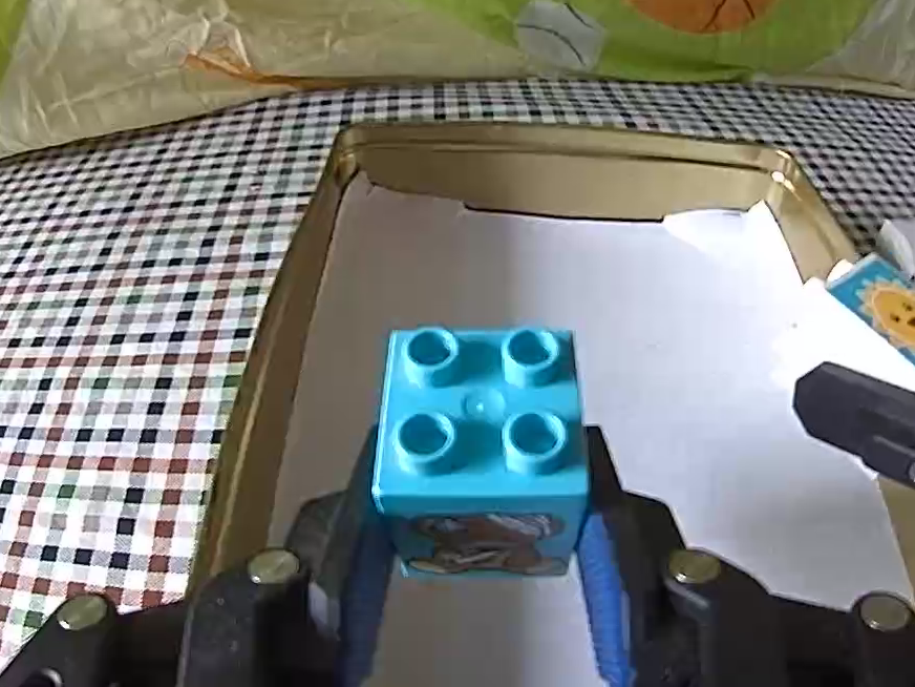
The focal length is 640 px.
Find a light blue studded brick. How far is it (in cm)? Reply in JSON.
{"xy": [479, 428], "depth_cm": 9.4}
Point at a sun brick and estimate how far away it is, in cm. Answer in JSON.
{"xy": [901, 323], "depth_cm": 12.2}
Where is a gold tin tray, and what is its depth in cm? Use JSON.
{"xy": [293, 302], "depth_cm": 20.4}
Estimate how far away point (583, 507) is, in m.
0.090
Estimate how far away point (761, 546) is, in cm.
16.9
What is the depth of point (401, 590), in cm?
15.7
